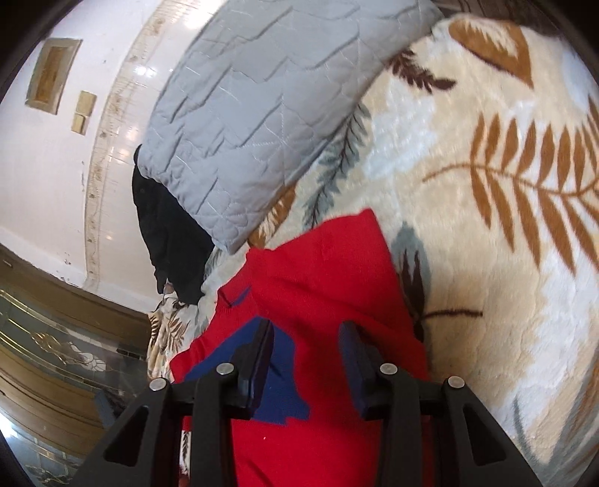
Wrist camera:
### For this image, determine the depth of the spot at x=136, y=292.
1.143 metres

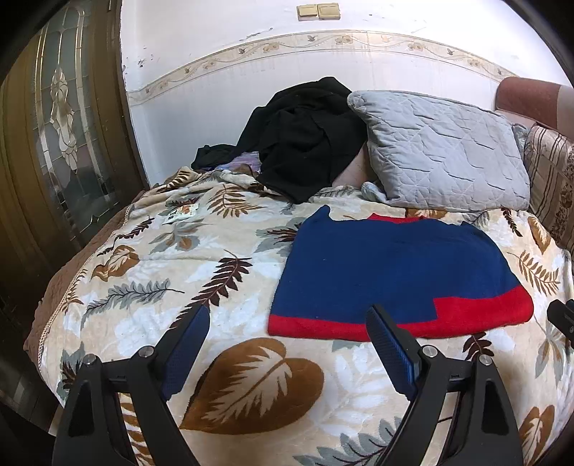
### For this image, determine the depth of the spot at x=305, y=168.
0.554 metres

